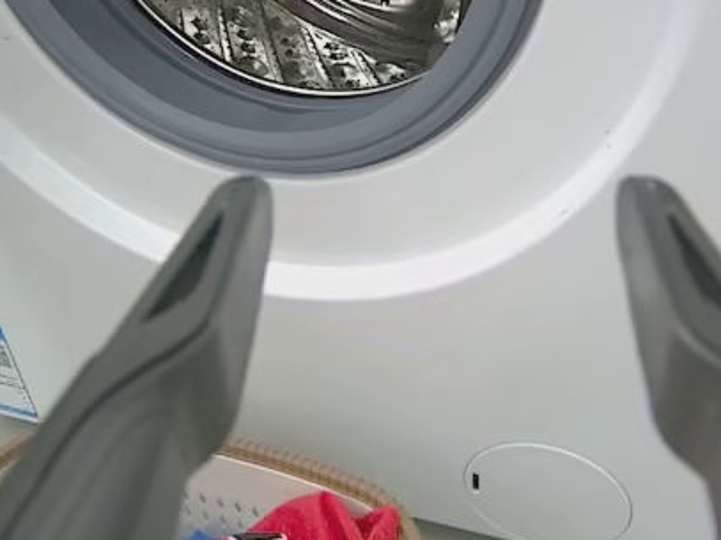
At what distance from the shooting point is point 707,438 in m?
0.086

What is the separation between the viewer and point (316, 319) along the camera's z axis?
57.8 centimetres

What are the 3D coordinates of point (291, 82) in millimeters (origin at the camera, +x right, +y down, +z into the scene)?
(-47, -126, 579)

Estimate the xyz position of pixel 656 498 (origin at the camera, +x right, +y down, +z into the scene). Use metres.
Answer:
(0.193, 0.148, 0.581)

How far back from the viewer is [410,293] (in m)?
0.534

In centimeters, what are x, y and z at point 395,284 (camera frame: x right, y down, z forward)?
(2.1, 0.7, 54.0)

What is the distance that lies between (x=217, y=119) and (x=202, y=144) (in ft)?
0.058

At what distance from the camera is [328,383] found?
2.014 ft

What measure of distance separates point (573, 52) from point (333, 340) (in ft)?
0.838

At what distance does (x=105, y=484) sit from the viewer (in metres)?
0.078

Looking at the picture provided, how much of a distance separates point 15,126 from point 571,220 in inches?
14.60

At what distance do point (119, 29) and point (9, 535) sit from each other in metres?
0.537

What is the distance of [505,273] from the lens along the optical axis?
500 mm

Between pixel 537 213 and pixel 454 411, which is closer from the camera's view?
pixel 537 213

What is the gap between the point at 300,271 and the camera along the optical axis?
0.573 m

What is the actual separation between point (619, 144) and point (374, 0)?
1.566 feet

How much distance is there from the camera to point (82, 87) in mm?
553

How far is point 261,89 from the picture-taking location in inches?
22.50

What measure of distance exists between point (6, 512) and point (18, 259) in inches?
24.13
